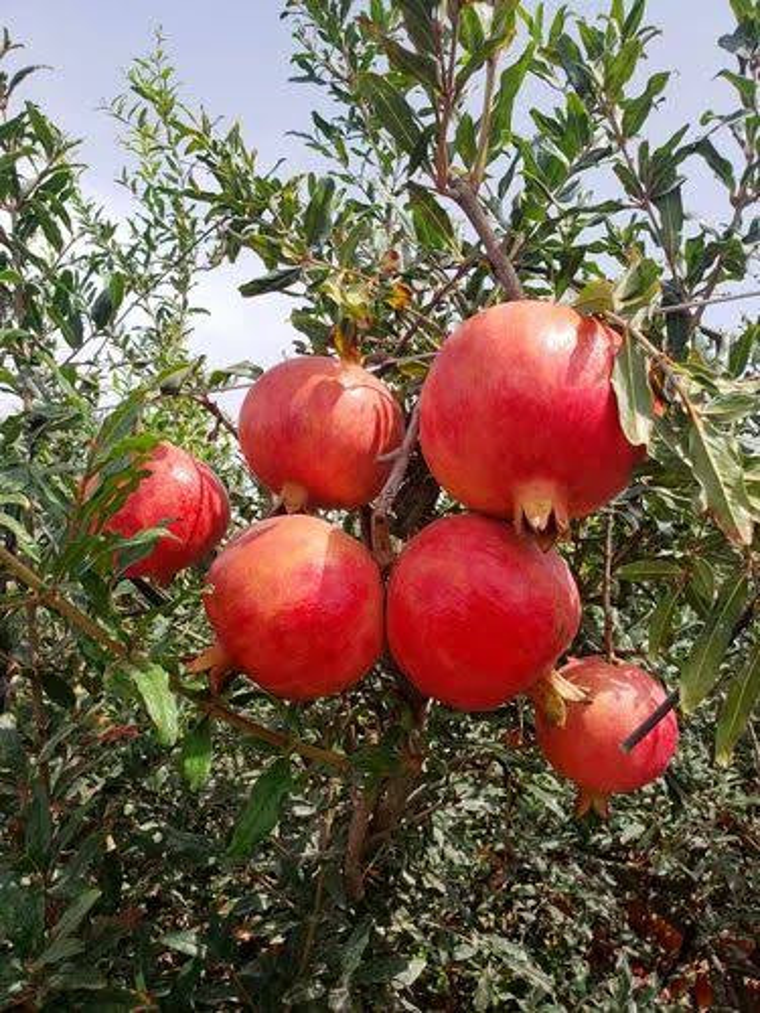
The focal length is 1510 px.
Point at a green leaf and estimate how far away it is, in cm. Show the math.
Location: (712, 643)
Opposite edges: (686, 712), (742, 574)
Size in the image = √((742 − 686)² + (712 − 574)²) = 149 px
Physical size ≈ 7.1 cm
Depth = focal length × physical size / size in the image = 1510 × 7.1 / 149 = 72.0 cm
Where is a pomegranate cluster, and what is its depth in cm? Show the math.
Location: (446, 572)
Opposite edges: (155, 454), (661, 689)
Size in the image = √((661 − 155)² + (689 − 454)²) = 558 px
Physical size ≈ 25.6 cm
Depth = focal length × physical size / size in the image = 1510 × 25.6 / 558 = 69.3 cm
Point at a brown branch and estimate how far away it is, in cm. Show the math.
Location: (392, 493)
Opposite edges: (377, 562), (418, 402)
Size in the image = √((418 − 377)² + (562 − 402)²) = 165 px
Physical size ≈ 8.1 cm
Depth = focal length × physical size / size in the image = 1510 × 8.1 / 165 = 74.1 cm
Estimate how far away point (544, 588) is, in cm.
69.0
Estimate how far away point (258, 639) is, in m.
0.691
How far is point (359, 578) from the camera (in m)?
0.710
